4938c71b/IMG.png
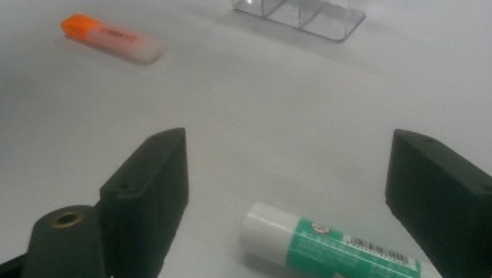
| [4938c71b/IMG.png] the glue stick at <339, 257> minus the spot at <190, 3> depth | -21.0 centimetres |
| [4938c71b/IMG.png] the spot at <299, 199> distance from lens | 19.7 centimetres |
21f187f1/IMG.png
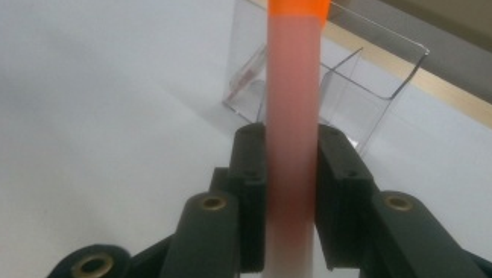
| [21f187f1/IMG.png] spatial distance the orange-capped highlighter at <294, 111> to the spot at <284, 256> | 3.8 centimetres |
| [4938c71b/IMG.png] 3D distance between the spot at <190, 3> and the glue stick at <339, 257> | 30.8 centimetres |
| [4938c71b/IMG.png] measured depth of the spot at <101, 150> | 23.6 centimetres |
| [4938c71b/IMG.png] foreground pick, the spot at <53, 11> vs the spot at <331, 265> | The spot at <331, 265> |
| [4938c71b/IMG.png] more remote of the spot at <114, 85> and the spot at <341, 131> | The spot at <114, 85> |
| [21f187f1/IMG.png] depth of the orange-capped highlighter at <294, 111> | 8.2 centimetres |
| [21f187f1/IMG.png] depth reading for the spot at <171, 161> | 24.5 centimetres |
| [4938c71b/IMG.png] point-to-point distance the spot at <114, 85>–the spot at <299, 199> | 18.4 centimetres |
